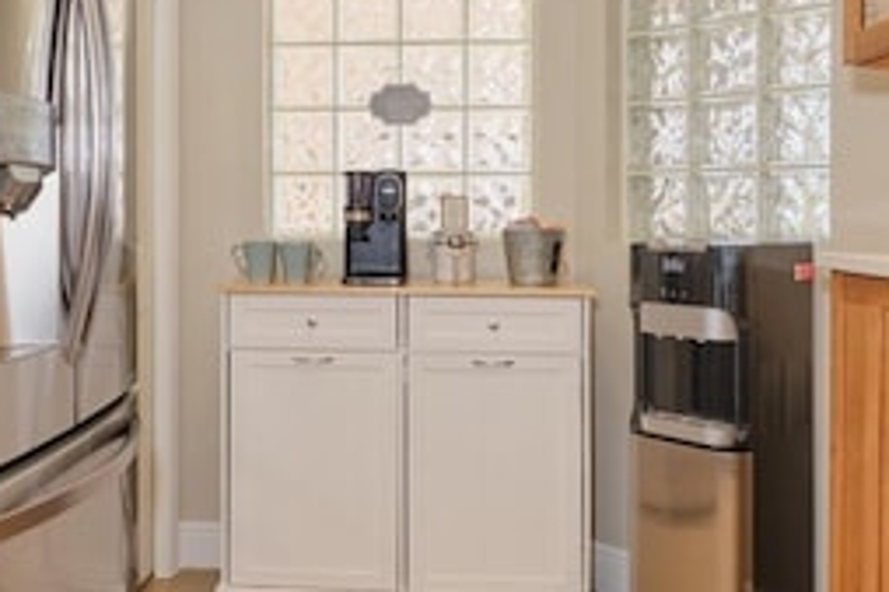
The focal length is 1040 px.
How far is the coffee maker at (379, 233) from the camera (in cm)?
310.2
